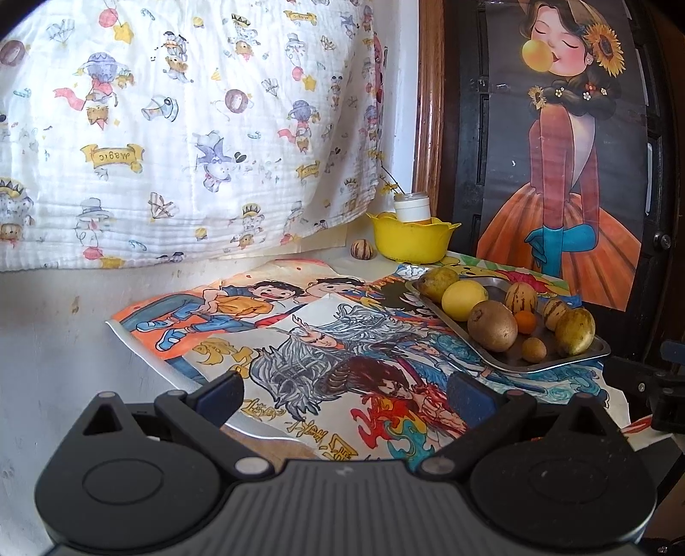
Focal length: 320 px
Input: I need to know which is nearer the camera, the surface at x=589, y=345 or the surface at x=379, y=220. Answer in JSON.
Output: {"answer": "surface at x=589, y=345"}
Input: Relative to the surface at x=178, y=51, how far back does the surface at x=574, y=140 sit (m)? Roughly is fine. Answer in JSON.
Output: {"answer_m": 0.48}
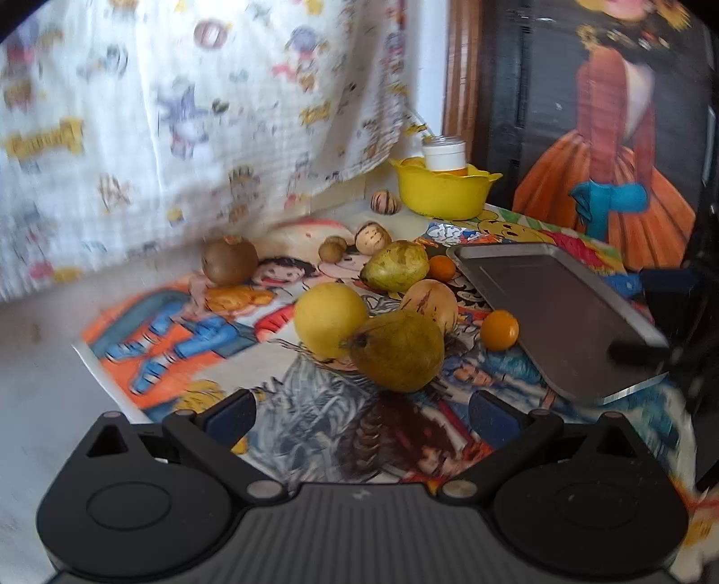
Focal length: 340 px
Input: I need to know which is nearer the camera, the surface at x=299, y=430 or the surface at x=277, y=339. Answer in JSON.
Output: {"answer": "surface at x=299, y=430"}
